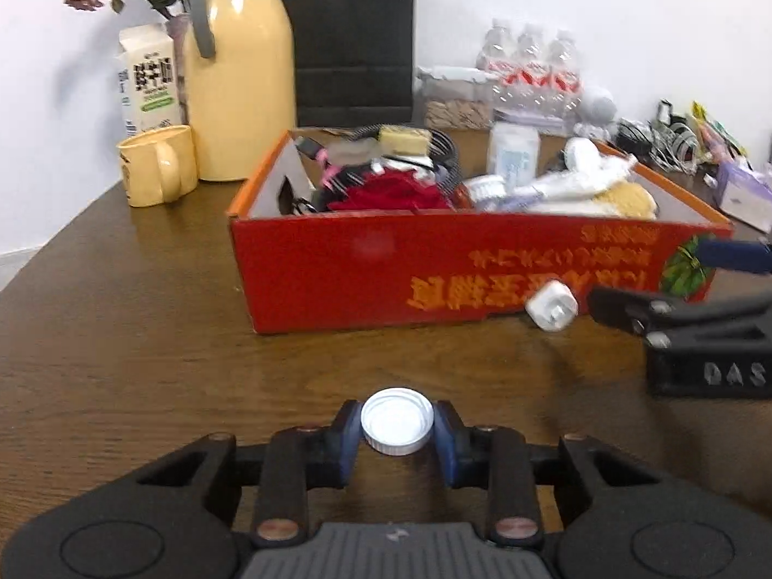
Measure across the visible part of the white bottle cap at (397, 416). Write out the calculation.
True size: about 2.6 cm
Edges: (397, 387), (397, 456)
Size in the image = 456 - 387 = 69 px
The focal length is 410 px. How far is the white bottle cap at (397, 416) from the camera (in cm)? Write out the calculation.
Distance = focal length * true size / size in the image = 410 * 2.6 / 69 = 15.4 cm
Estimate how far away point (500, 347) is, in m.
0.214
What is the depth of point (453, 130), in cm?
36.8
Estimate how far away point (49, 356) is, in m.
0.193
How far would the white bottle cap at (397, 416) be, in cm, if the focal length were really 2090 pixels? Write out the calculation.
Distance = focal length * true size / size in the image = 2090 * 2.6 / 69 = 78.8 cm
